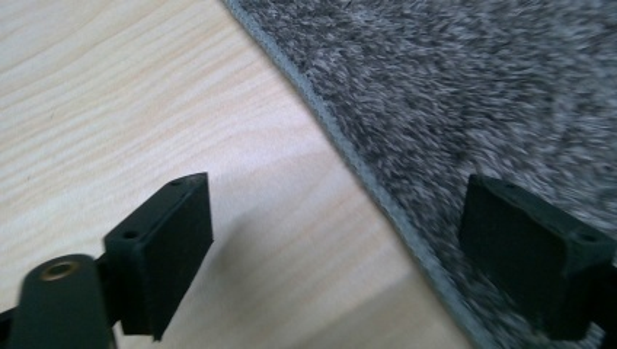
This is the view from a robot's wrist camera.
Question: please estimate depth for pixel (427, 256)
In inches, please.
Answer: 4.1 inches

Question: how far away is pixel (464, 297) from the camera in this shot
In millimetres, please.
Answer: 99 millimetres

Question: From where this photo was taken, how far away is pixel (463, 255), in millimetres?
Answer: 99 millimetres

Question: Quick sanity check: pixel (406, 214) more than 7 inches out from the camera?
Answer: No

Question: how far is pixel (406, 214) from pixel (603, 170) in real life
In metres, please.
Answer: 0.059 metres

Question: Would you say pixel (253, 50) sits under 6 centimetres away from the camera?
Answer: No

